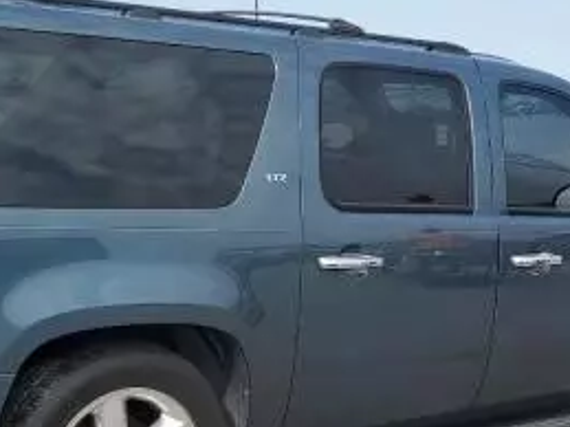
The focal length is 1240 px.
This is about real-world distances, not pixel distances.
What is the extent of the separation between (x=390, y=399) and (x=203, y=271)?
104 centimetres

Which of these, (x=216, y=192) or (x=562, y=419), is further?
(x=562, y=419)

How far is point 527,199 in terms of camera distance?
5101mm

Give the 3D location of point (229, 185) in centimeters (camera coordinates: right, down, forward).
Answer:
(-18, -9, 414)

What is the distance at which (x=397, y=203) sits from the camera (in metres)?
4.60

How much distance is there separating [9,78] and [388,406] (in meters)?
1.89

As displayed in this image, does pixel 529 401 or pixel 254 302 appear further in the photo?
pixel 529 401

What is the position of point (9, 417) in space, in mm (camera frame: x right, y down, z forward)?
(-836, 618, 3698)

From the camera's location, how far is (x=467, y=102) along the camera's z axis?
4.94m

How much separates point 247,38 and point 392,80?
2.15 feet

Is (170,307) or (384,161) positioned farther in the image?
(384,161)

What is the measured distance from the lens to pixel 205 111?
13.7 feet

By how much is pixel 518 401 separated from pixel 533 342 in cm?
27

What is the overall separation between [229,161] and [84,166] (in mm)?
564

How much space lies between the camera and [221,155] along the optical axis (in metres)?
4.16

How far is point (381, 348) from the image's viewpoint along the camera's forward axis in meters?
4.51

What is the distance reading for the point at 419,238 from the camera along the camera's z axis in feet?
15.1

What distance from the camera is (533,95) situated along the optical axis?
527cm

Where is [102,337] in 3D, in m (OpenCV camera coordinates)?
(-0.58, 0.39, 3.89)

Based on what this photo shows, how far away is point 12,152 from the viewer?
3676 millimetres

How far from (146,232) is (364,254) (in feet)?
2.94
